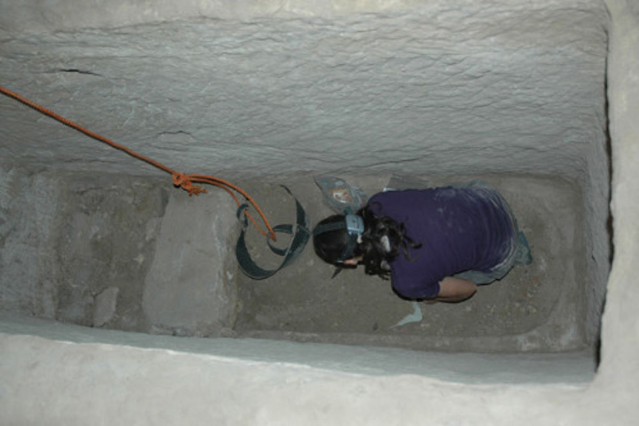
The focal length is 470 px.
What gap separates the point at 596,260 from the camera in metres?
1.99

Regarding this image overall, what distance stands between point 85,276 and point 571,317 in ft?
8.85

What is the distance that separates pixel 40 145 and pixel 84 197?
54 centimetres

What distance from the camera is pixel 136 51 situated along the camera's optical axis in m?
1.63

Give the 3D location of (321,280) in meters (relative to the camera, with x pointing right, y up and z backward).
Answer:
(0.01, -0.38, -2.66)

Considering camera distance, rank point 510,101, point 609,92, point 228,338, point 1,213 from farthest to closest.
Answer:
point 1,213 → point 228,338 → point 510,101 → point 609,92

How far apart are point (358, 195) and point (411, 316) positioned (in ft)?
2.30

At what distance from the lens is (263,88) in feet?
5.83

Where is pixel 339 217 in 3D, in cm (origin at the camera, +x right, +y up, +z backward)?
(9, -2, -207)

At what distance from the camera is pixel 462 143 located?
212 centimetres

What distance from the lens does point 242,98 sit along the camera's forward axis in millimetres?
1855

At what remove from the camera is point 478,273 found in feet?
7.42

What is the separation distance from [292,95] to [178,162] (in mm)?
923

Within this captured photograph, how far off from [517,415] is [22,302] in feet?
8.30

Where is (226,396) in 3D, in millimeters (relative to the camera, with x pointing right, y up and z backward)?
(-276, -546, -1410)

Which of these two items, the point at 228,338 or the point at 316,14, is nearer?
the point at 316,14

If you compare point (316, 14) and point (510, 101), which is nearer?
point (316, 14)

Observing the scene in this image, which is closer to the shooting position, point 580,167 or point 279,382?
point 279,382

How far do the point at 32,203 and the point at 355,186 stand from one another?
1808 mm

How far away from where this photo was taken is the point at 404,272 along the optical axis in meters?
1.96

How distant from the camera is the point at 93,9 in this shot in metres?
1.52

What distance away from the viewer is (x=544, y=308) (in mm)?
2393

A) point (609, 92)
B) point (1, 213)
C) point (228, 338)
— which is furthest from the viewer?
point (1, 213)
